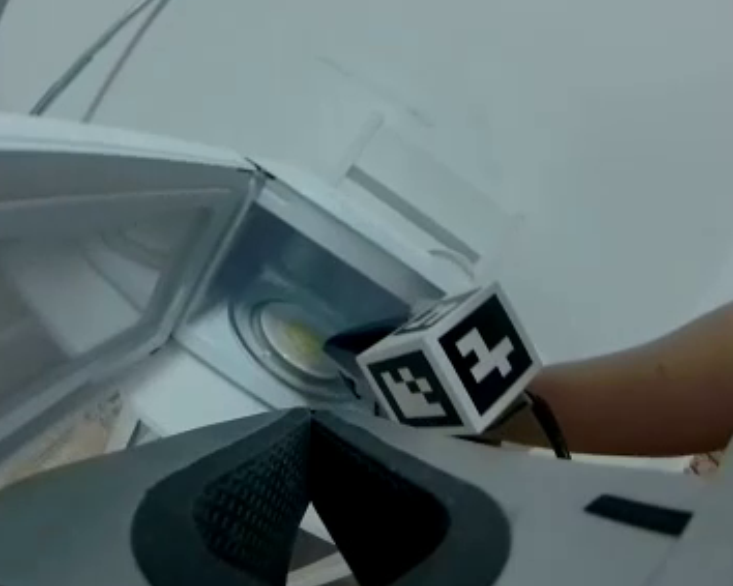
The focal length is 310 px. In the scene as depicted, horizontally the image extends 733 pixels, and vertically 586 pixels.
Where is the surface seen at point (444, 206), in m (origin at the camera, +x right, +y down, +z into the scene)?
(0.151, -0.164, 0.588)

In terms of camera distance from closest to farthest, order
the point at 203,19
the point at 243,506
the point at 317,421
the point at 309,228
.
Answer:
the point at 243,506
the point at 317,421
the point at 309,228
the point at 203,19

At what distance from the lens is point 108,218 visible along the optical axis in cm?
12.5

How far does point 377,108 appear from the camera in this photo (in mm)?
545

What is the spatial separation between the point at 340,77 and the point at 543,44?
0.430 meters

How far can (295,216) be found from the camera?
0.285 metres

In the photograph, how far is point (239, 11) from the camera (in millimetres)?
462

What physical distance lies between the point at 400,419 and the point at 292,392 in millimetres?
207

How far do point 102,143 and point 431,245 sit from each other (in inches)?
22.22

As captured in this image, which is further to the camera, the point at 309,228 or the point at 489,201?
the point at 489,201

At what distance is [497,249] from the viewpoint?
617 mm

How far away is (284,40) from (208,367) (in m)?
0.620

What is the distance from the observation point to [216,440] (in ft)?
0.264

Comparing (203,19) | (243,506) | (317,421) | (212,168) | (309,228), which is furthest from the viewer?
(203,19)

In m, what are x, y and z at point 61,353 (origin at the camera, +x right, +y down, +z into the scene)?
(-0.212, 0.050, 0.158)

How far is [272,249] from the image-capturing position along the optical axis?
0.556 metres

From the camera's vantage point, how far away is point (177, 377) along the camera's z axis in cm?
32.1

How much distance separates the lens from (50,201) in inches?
3.29

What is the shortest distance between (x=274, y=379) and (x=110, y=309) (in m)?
0.213

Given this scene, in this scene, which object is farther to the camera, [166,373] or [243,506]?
[166,373]

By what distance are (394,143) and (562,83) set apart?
0.386 meters

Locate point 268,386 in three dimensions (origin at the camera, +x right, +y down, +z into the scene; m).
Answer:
(-0.115, 0.115, 0.360)

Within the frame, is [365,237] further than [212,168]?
Yes
